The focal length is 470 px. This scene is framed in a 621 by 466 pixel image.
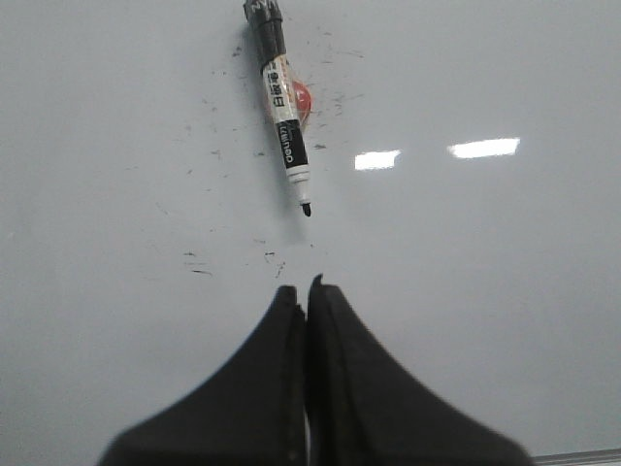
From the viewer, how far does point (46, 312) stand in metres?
0.314

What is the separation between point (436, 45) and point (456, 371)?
0.210 metres

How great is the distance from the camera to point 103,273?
12.31 inches

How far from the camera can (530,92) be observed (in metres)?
0.305

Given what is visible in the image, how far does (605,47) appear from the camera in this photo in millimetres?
303

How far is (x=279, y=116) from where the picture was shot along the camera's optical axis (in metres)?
0.284

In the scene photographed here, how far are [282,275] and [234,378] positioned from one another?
0.233 meters

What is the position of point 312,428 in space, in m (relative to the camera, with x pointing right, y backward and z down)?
(0.000, -0.094, 0.043)

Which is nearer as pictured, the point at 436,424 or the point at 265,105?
the point at 436,424

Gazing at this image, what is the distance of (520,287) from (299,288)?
0.142 meters

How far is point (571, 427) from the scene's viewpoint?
1.012ft

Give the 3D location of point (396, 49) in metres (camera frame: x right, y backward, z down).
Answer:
(0.055, -0.307, -0.104)

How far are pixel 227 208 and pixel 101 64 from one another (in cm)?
12.4

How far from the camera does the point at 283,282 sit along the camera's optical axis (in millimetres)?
310

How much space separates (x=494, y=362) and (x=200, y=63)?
271 millimetres

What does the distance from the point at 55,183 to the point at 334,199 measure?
0.599 ft

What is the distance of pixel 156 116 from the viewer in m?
0.312

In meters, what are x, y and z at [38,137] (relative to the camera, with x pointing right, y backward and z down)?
(-0.179, -0.314, -0.048)

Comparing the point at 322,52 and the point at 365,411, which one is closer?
the point at 365,411

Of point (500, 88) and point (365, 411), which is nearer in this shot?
point (365, 411)

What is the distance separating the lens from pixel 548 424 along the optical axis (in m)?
0.309
